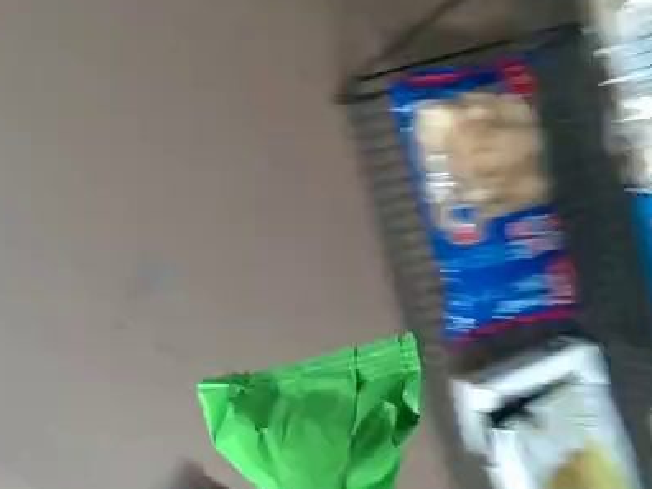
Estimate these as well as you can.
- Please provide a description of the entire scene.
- The view is blurred and shows a plain, pinkish-brown surface on the left with a dark rack or tray running along the right. Several packages lie on the dark area, including a blue one with red accents and a pale one with a dark mark. A crumpled bright green packet appears in the foreground at the bottom.
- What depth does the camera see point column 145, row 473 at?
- Approximately 458mm.
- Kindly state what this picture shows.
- The picture shows several packets, some of them on a dark rack or tray, beside a plain brownish surface.
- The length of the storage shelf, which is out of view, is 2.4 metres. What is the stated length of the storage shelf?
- The stated length of the storage shelf is 2.4 metres.
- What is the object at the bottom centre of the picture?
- It is a crumpled, bright green packet.
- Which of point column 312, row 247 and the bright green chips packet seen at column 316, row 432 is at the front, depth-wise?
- The bright green chips packet seen at column 316, row 432.
